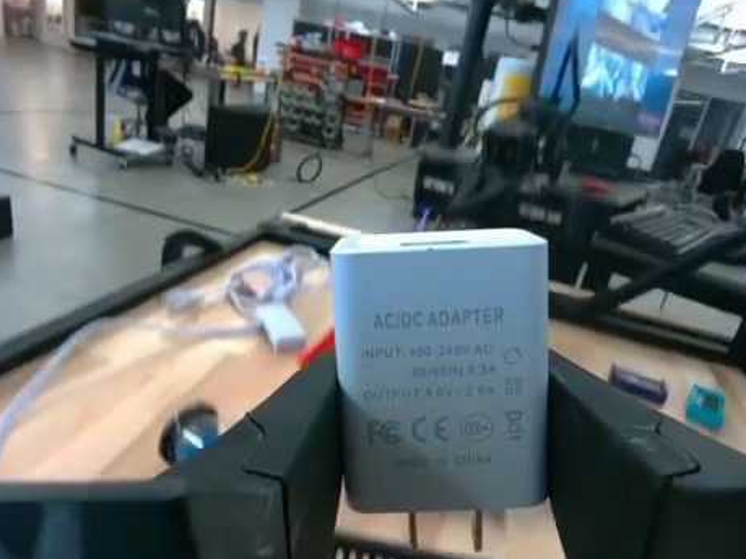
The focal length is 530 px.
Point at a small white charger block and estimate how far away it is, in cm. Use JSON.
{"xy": [439, 291], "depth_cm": 8.3}
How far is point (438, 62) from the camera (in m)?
5.22
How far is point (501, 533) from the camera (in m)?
0.37
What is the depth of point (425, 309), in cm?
8.4
